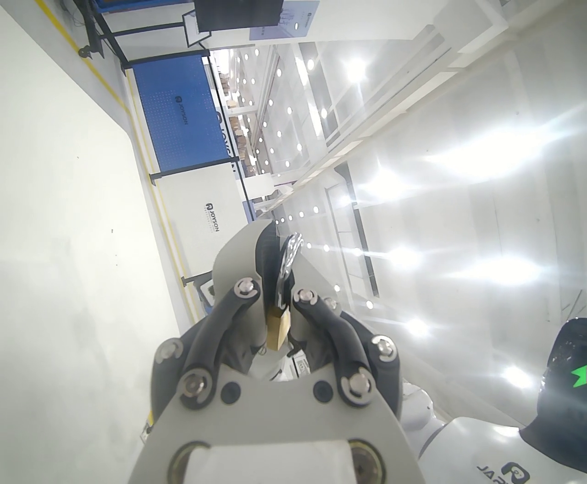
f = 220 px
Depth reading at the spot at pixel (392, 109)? 330 cm
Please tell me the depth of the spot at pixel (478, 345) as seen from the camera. 335 cm
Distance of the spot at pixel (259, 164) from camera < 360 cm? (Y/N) N
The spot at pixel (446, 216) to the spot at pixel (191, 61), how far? 429 cm
